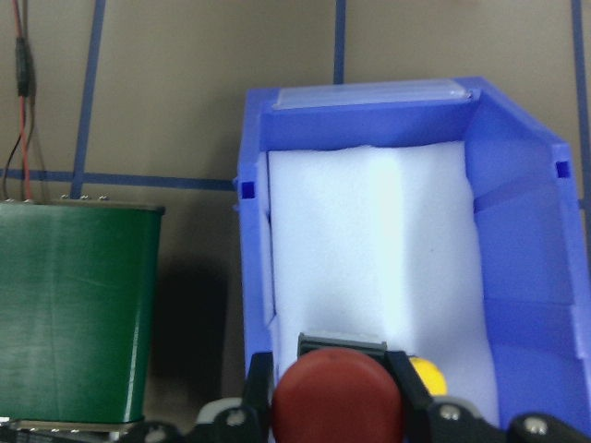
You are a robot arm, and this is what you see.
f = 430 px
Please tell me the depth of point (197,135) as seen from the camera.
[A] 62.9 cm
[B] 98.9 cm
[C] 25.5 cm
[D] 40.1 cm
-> [D] 40.1 cm
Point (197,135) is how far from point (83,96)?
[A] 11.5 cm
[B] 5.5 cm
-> [A] 11.5 cm
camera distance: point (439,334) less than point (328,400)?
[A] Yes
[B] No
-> [B] No
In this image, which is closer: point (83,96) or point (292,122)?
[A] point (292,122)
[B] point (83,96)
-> [A] point (292,122)
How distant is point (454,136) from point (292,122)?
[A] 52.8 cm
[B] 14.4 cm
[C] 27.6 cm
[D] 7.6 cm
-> [B] 14.4 cm
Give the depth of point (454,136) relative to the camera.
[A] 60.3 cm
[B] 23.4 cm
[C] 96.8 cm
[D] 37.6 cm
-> [D] 37.6 cm
